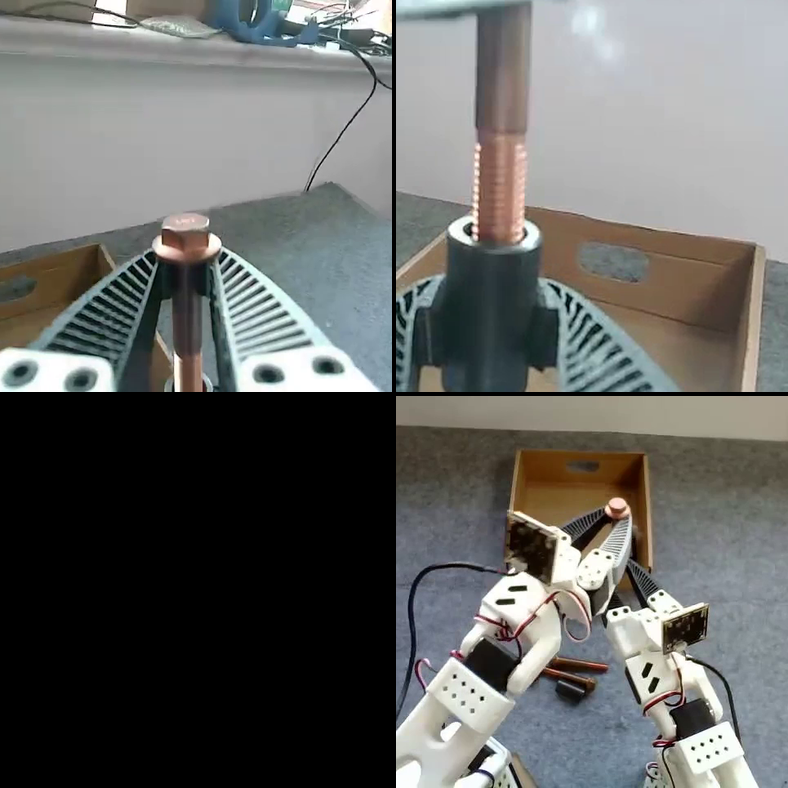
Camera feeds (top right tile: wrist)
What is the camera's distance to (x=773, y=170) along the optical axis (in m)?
0.432

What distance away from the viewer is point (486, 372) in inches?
4.40

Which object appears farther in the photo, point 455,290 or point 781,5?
point 781,5

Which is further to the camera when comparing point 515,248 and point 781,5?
point 781,5

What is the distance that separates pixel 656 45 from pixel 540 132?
4.98 inches

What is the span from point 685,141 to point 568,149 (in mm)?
100

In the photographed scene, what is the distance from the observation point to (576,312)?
112 millimetres

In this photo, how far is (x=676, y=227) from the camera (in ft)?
1.574

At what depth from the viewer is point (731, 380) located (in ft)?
1.119

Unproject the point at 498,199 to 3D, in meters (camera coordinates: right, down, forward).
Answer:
(-0.017, 0.001, 0.103)

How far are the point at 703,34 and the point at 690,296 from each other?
18.5 centimetres

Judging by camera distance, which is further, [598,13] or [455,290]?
[598,13]

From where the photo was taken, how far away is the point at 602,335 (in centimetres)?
10.5

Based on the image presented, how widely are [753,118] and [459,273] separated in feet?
1.154

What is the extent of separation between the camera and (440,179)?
0.551 metres

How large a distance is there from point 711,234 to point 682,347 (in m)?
0.127

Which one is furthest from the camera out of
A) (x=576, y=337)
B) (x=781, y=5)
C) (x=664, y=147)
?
(x=664, y=147)

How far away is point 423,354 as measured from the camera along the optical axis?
0.109 m

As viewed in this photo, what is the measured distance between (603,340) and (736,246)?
0.873 ft

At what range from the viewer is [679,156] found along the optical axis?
1.481ft

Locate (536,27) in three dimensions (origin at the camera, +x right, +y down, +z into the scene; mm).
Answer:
(-44, -135, 445)

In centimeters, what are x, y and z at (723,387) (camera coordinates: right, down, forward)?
(7.7, 11.2, 33.9)

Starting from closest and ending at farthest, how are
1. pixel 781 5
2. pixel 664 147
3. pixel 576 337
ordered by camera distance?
1. pixel 576 337
2. pixel 781 5
3. pixel 664 147
